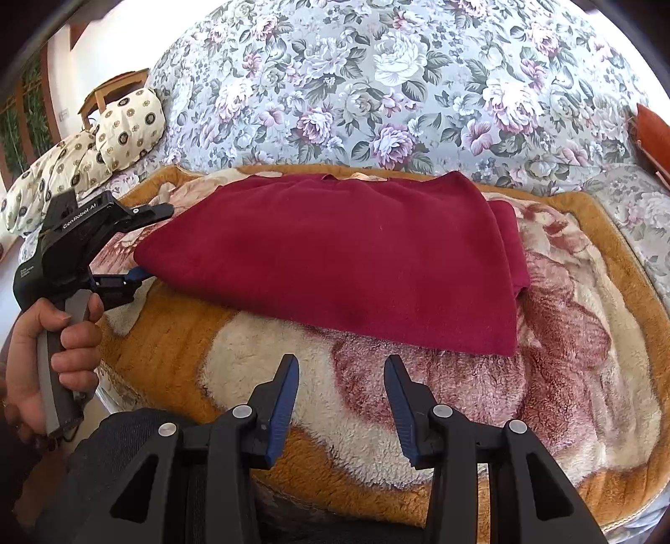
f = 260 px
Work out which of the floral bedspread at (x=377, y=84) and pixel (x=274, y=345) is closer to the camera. Pixel (x=274, y=345).
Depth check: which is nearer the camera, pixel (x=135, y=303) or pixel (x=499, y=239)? The closer one is pixel (x=499, y=239).
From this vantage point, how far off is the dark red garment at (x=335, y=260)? Looks like 19.5 centimeters.
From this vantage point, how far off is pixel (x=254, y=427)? The depth is 7.1 centimeters.
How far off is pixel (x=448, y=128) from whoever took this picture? I'd say 34.0 centimeters.
